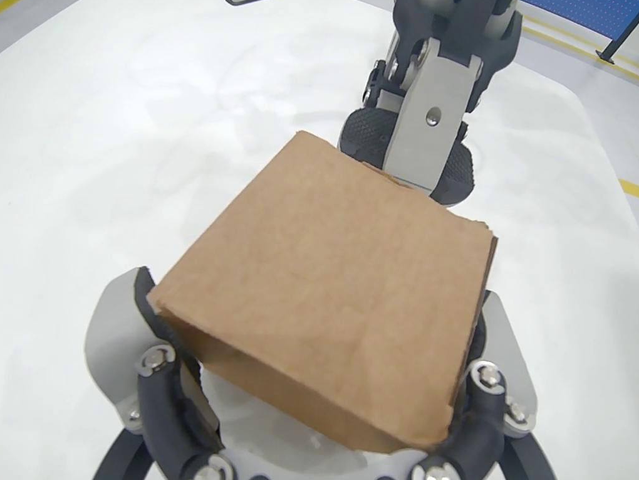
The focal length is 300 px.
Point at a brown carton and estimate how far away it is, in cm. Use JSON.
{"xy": [331, 294], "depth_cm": 8.2}
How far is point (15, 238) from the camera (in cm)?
14.8
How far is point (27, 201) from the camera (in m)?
0.159
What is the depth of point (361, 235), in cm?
9.5
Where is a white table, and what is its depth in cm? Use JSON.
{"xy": [69, 130], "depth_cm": 18.8}
